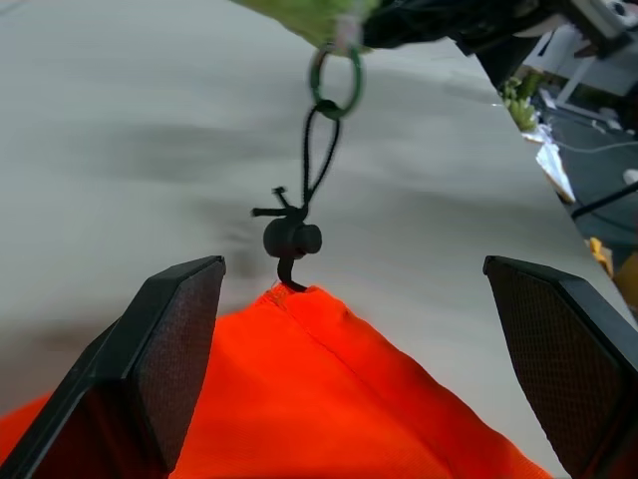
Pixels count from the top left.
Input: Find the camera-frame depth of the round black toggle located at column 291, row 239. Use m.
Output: 0.125 m
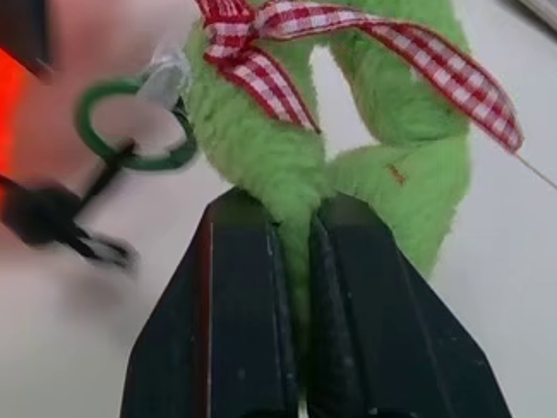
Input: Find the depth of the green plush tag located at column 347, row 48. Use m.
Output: 0.105 m
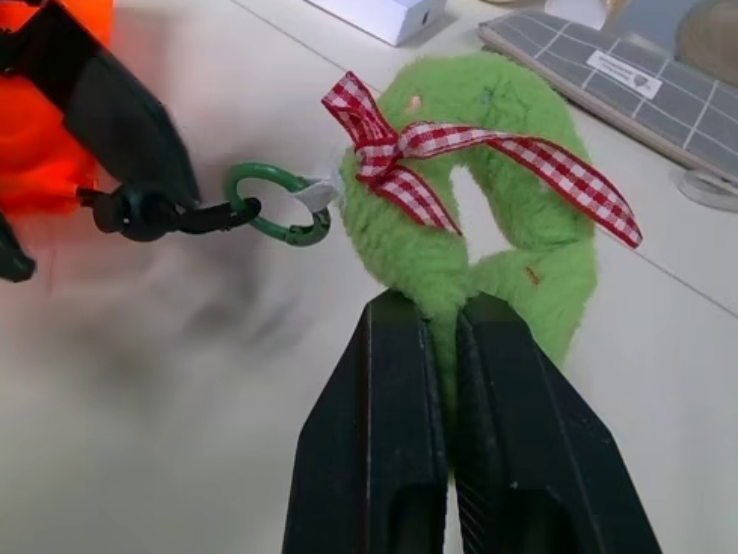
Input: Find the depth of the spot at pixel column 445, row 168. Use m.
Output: 0.103 m
